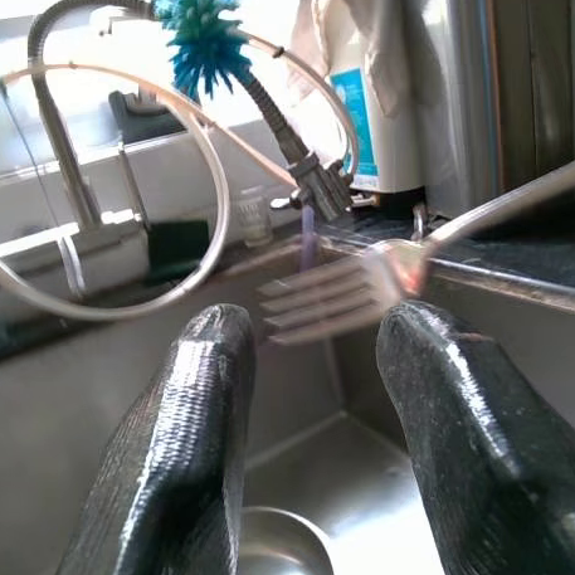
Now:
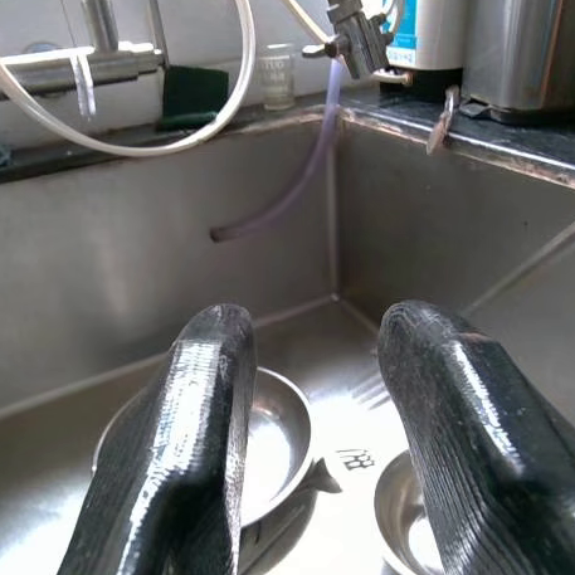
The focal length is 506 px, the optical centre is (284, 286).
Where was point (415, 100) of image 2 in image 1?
[386, 218]
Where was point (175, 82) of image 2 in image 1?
[158, 240]
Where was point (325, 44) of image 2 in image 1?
[290, 198]
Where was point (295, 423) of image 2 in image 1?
[319, 565]
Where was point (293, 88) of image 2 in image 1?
[270, 222]
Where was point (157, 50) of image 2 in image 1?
[137, 216]
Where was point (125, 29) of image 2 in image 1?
[105, 201]
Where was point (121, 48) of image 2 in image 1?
[103, 221]
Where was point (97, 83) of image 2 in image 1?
[83, 255]
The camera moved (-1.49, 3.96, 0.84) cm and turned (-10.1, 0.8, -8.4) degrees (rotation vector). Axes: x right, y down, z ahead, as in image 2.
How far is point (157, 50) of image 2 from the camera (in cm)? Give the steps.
Match in image 1: (137, 216)
Lens distortion: small
With the camera's turn undone = (137, 216) rotated by (10.1, -0.8, 8.4) degrees = (142, 99)
Parallax in y = 99 - 50 = 49 px
Pixels from centre = 99 - 286 = -187 px
Depth = (focal length * move down - pixels from centre * move ahead) / parallax = (506 * 3.96 - (-187) * 0.84) / 49 = (2003.76 - (-157.08)) / 49 = 2160.84 / 49 = 44.1 cm
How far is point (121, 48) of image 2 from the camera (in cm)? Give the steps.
Match in image 1: (103, 221)
Lens distortion: small
With the camera's turn undone = (103, 221) rotated by (10.1, -0.8, 8.4) degrees = (106, 99)
Parallax in y = 99 - 48 = 51 px
Pixels from centre = 99 - 286 = -187 px
Depth = (focal length * move down - pixels from centre * move ahead) / parallax = (506 * 3.96 - (-187) * 0.84) / 51 = (2003.76 - (-157.08)) / 51 = 2160.84 / 51 = 42.4 cm
